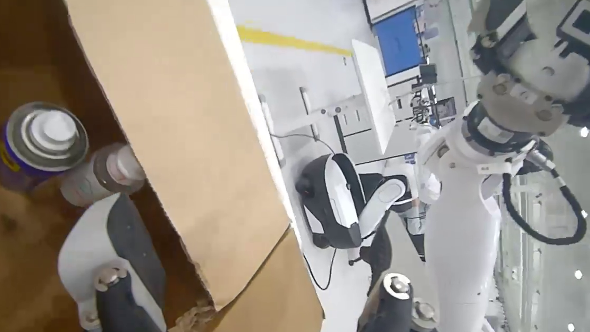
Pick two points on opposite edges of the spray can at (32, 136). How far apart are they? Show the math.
Physical size ≈ 4.4 cm
Opposite edges: (17, 108), (53, 176)
Size in pixels = √((53 - 17)² + (176 - 108)²) = 77 px
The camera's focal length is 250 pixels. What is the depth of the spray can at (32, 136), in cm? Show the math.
Distance from the camera = focal length × physical size / size in pixels = 250 × 4.4 / 77 = 14.3 cm
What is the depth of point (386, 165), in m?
2.784
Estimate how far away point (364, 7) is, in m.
5.586
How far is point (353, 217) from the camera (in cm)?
179.2
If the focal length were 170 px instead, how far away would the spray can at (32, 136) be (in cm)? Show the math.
Distance from the camera = focal length × physical size / size in pixels = 170 × 4.4 / 77 = 9.7 cm
